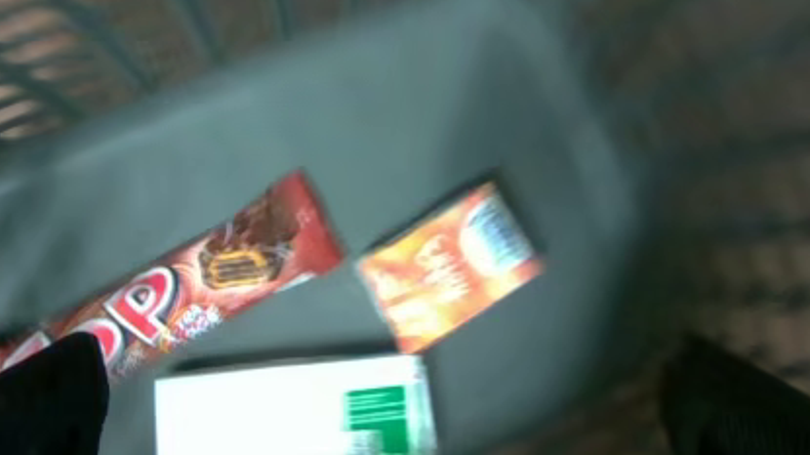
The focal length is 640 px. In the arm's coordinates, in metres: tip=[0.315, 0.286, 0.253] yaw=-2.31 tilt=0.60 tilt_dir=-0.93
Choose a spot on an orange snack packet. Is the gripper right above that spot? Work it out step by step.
Orange snack packet: at (459, 260)
Going straight down, the gripper lands at: (319, 271)
Offset right in the picture ≈ 0.066 m
Offset up in the picture ≈ 0.006 m
Picture right, in the arm's axes = (cos(yaw), sin(yaw)) = (cos(-2.31), sin(-2.31)) = (-0.674, -0.739)
Picture up, in the arm's axes = (-sin(yaw), cos(yaw)) = (0.739, -0.674)
Move = offset right × picture right + offset up × picture up = 0.066 × (-0.674, -0.739) + 0.006 × (0.739, -0.674) = (-0.040, -0.053) m
Goal = tip + move = (0.315, 0.286) + (-0.040, -0.053) = (0.275, 0.233) m
Length of the move = √((-0.040)² + (-0.053)²) = 0.066 m
Lined up (within 0.02 m)? 0.066 ≥ 0.02, so no
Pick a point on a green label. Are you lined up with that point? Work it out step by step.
Green label: at (377, 418)
Going straight down, the gripper lands at: (319, 271)
Offset right in the picture ≈ 0.028 m
Offset up in the picture ≈ -0.069 m
Picture right, in the arm's axes = (cos(yaw), sin(yaw)) = (cos(-2.31), sin(-2.31)) = (-0.674, -0.739)
Picture up, in the arm's axes = (-sin(yaw), cos(yaw)) = (0.739, -0.674)
Move = offset right × picture right + offset up × picture up = 0.028 × (-0.674, -0.739) + (-0.069) × (0.739, -0.674) = (-0.070, 0.026) m
Goal = tip + move = (0.315, 0.286) + (-0.070, 0.026) = (0.245, 0.312) m
Length of the move = √((-0.070)² + 0.026²) = 0.075 m
Lined up (within 0.02 m)? 0.075 ≥ 0.02, so no
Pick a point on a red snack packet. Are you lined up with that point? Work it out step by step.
Red snack packet: at (272, 247)
Going straight down, the gripper lands at: (319, 271)
Offset right in the picture ≈ -0.024 m
Offset up in the picture ≈ 0.012 m
Picture right, in the arm's axes = (cos(yaw), sin(yaw)) = (cos(-2.31), sin(-2.31)) = (-0.674, -0.739)
Picture up, in the arm's axes = (-sin(yaw), cos(yaw)) = (0.739, -0.674)
Move = offset right × picture right + offset up × picture up = -0.024 × (-0.674, -0.739) + 0.012 × (0.739, -0.674) = (0.025, 0.010) m
Goal = tip + move = (0.315, 0.286) + (0.025, 0.010) = (0.340, 0.296) m
Length of the move = √(0.025² + 0.010²) = 0.027 m
Lined up (within 0.02 m)? 0.027 ≥ 0.02, so no
